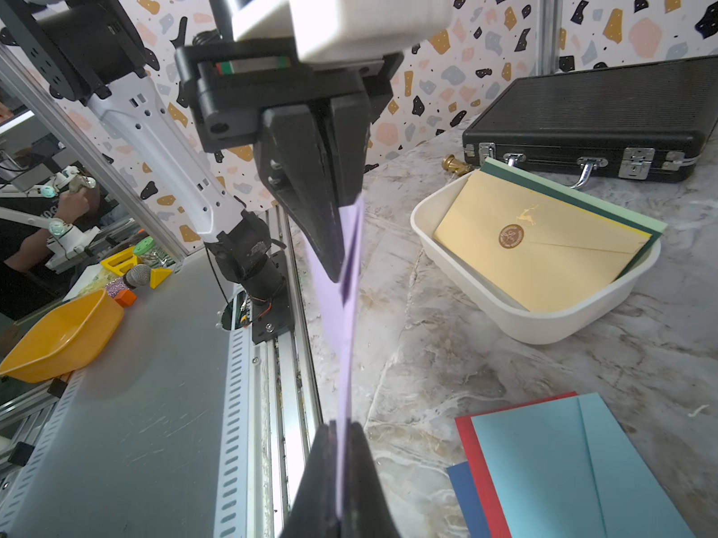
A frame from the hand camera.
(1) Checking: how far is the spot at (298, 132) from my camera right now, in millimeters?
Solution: Approximately 121 mm
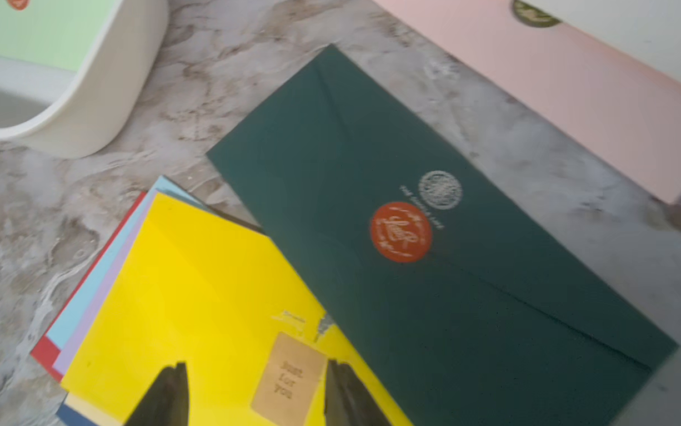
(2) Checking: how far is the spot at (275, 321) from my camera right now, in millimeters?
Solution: Approximately 198 mm
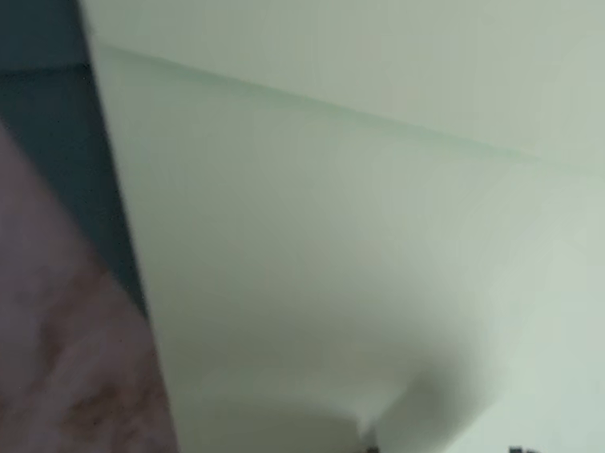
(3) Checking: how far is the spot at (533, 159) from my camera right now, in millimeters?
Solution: Approximately 93 mm
